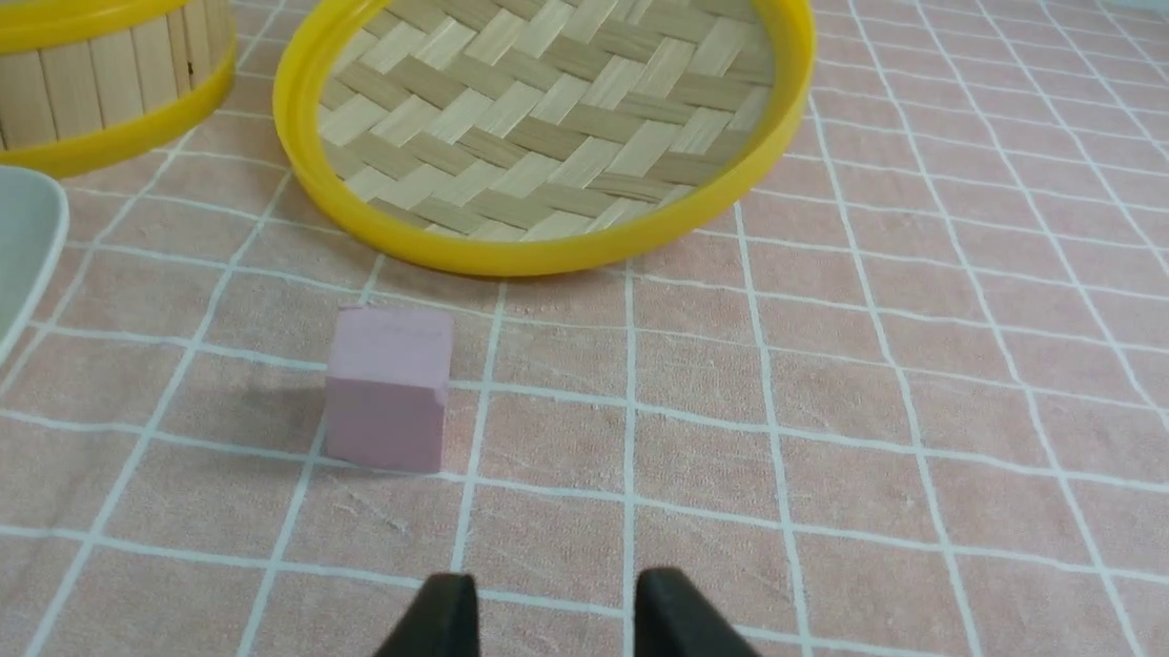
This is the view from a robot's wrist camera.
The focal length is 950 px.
Which half of the picture would contain the pink cube at column 388, row 383, right or left, after a flip that keeps the top and bottom edges where they are?
Answer: right
If the camera had to face away from the pink cube at column 388, row 383, which way would it rotate, right or left?
Answer: right
